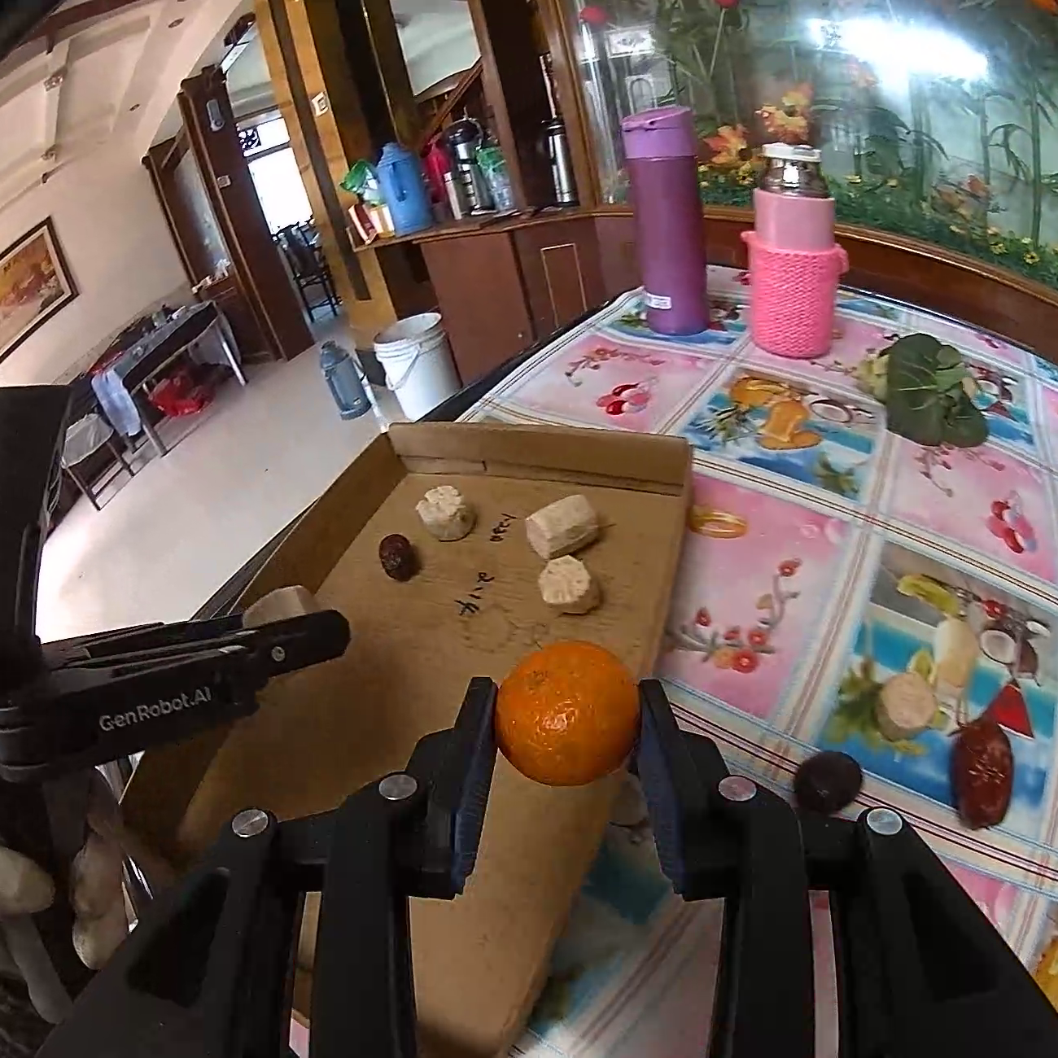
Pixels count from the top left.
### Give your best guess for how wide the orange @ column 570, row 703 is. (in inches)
1.3 inches

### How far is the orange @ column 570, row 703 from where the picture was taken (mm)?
107 millimetres

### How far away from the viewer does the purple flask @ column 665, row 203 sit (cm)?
34.2 centimetres

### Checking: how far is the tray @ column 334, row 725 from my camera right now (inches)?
8.3 inches

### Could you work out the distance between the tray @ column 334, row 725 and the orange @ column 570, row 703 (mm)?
157 millimetres

